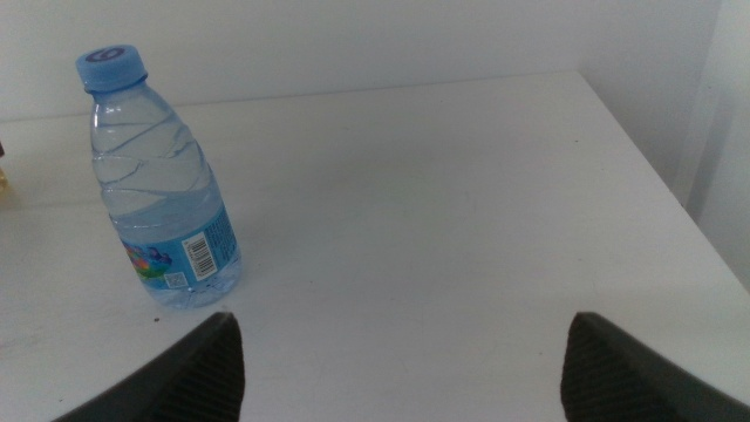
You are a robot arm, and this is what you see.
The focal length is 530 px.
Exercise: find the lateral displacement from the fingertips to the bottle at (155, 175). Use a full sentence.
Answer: I need to move sideways to line up with the bottle at (155, 175), and the move is 13.1cm left.
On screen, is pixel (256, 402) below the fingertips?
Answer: Yes.
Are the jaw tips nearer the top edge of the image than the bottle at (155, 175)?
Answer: No.
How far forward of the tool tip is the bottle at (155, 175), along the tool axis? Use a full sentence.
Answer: The axial distance from the jaws to the bottle at (155, 175) is 18.6cm.
